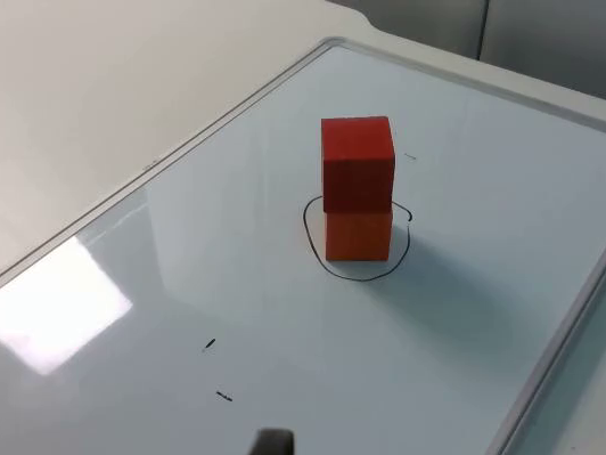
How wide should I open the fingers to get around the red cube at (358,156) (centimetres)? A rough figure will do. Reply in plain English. The red cube at (358,156) has a width of 5 centimeters.
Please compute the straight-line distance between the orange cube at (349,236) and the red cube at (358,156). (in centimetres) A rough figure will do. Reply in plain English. Taking depth into account, the orange cube at (349,236) and the red cube at (358,156) are 7 centimeters apart.
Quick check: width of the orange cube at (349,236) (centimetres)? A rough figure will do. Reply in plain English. Width-wise, the orange cube at (349,236) comes in at 5 centimeters.
